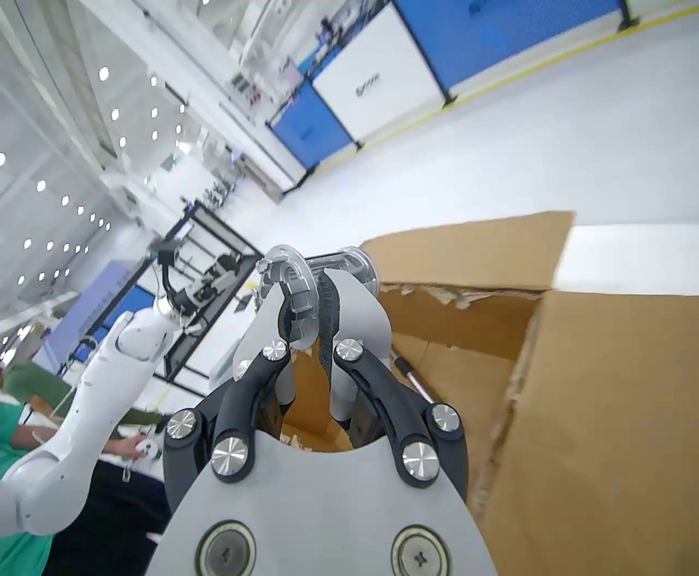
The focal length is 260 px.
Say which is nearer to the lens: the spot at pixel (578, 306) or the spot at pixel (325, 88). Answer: the spot at pixel (578, 306)
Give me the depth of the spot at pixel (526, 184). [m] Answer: 1.31 m
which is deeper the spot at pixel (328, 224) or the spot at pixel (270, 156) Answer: the spot at pixel (270, 156)
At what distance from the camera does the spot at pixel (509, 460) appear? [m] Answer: 0.16 m
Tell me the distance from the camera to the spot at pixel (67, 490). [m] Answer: 0.40 m
